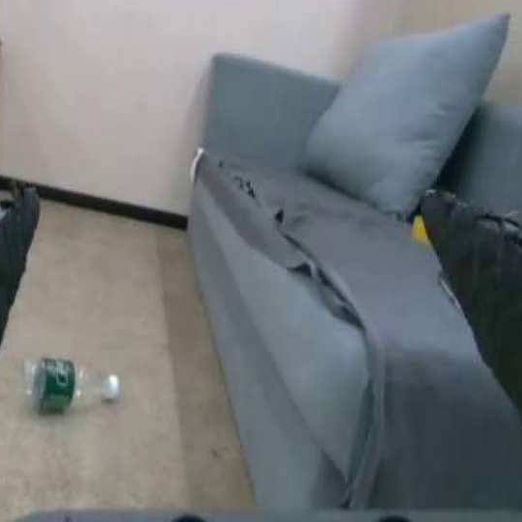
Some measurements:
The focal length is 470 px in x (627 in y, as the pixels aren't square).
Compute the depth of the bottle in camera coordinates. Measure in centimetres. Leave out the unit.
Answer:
79.4
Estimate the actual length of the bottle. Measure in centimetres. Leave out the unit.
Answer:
16.4
